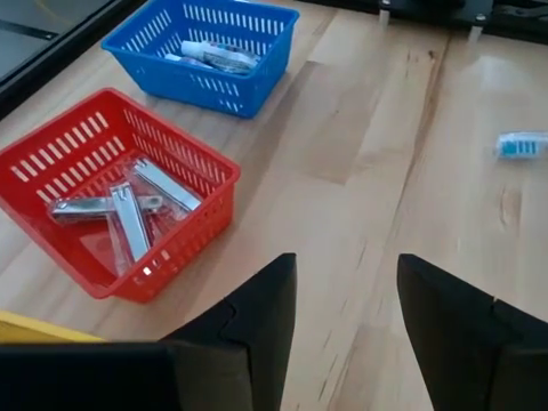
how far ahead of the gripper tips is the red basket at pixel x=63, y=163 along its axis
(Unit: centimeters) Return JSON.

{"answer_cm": 18.4}

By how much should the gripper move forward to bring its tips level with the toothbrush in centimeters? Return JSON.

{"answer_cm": 21.7}

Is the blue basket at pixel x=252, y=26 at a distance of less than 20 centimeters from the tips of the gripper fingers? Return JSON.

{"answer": false}

